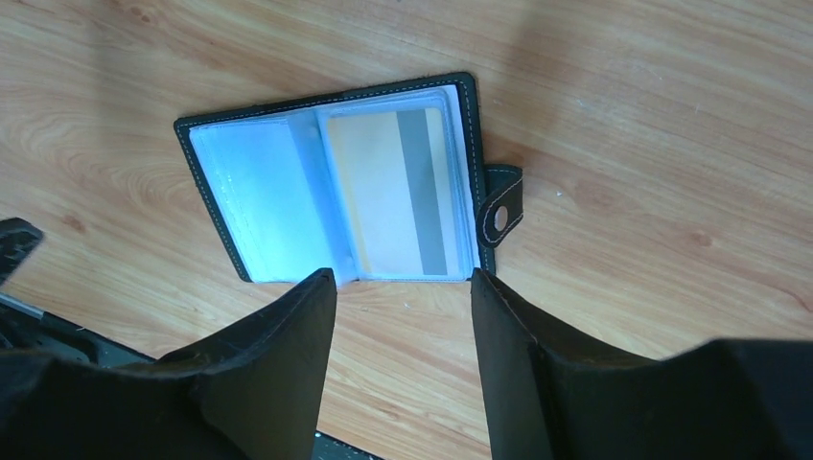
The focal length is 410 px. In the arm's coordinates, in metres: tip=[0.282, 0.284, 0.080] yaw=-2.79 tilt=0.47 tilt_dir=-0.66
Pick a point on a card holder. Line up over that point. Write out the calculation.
Card holder: pixel (348, 186)
Spot straight below the gripper: (421, 211)
Error right in the image: about -0.037 m
Error up in the image: about 0.010 m
Image right, in the arm's axes = (cos(yaw), sin(yaw)) = (cos(-2.79), sin(-2.79)) = (-0.939, -0.344)
Image up, in the arm's axes = (-sin(yaw), cos(yaw)) = (0.344, -0.939)
Move = error right * image right + error up * image up = -0.037 * (-0.939, -0.344) + 0.010 * (0.344, -0.939) = (0.038, 0.003) m
Target = tip + move = (0.282, 0.284) + (0.038, 0.003) = (0.320, 0.287) m
Distance to move = sqrt(0.038^2 + 0.003^2) = 0.038 m
Lined up before moving (within 0.02 m)? 0.038 >= 0.02, so no
